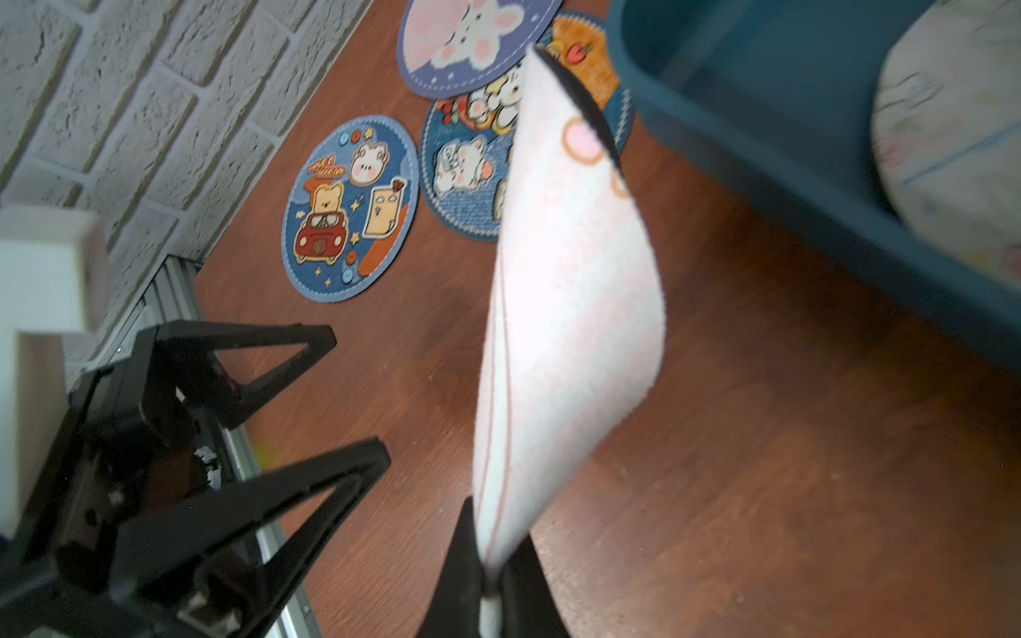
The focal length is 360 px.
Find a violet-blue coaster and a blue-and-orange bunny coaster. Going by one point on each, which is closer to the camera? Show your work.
Violet-blue coaster: at (462, 41), depth ≈ 30.4 cm
Blue-and-orange bunny coaster: at (352, 202), depth ≈ 33.7 cm
Compare the depths: 30.4 < 33.7
Closer to the camera: violet-blue coaster
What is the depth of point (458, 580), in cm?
7.0
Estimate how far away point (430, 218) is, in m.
0.29
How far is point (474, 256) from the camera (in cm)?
26.9
